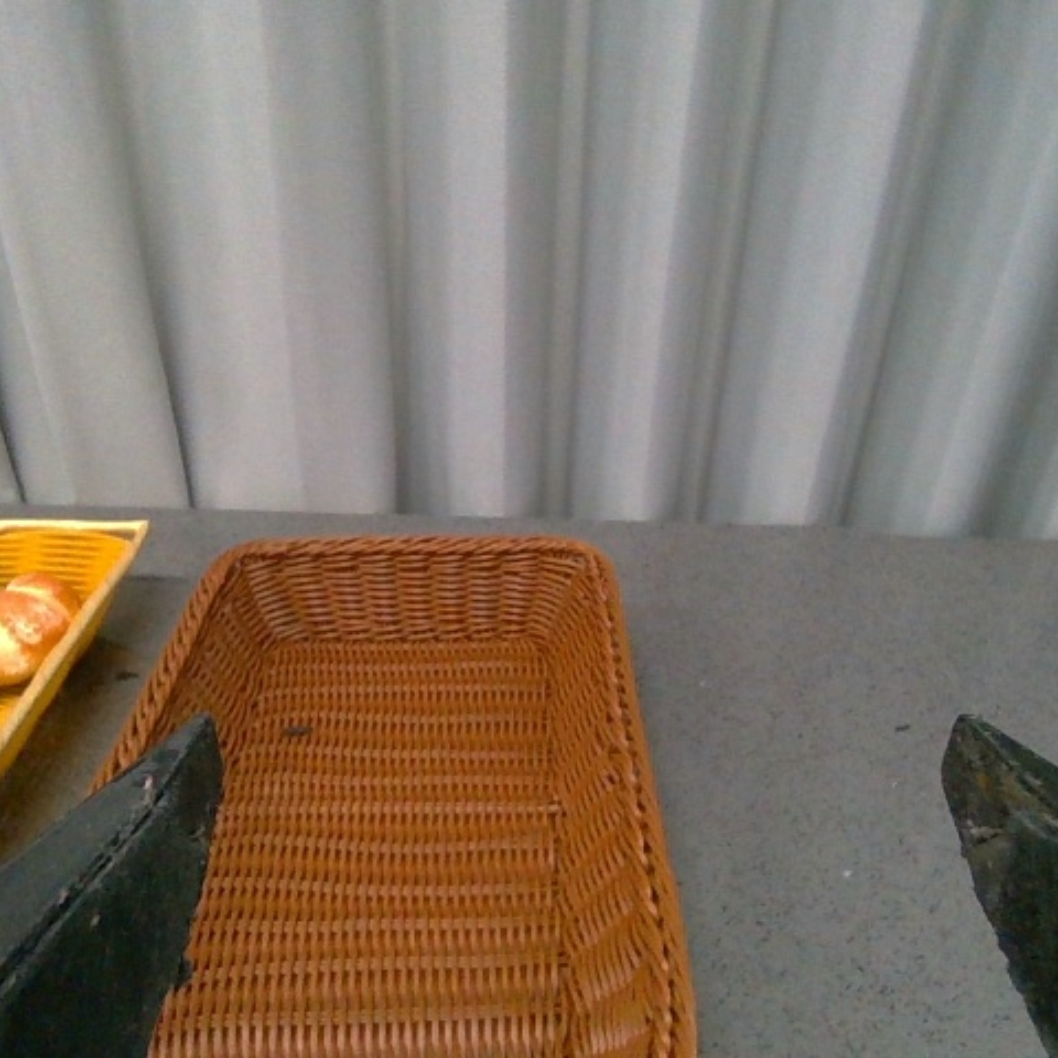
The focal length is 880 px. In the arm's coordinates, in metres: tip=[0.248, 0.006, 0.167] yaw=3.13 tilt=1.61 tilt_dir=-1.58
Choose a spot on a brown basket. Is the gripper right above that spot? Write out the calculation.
Brown basket: at (404, 814)
Where the gripper would land: below the image
Gap right in the image: about -0.057 m
Gap up in the image: about 0.240 m
Image right, in the arm's axes = (cos(yaw), sin(yaw)) = (cos(3.13), sin(3.13)) = (-1.000, 0.012)
Image up, in the arm's axes = (-sin(yaw), cos(yaw)) = (-0.012, -1.000)
Move = gap right * image right + gap up * image up = -0.057 * (-1.000, 0.012) + 0.240 * (-0.012, -1.000) = (0.054, -0.241) m
Target = tip + move = (0.248, 0.006) + (0.054, -0.241) = (0.302, -0.235) m
Length of the move = sqrt(0.054^2 + (-0.241)^2) = 0.247 m
Lined up (within 0.02 m)? 0.247 >= 0.02, so no
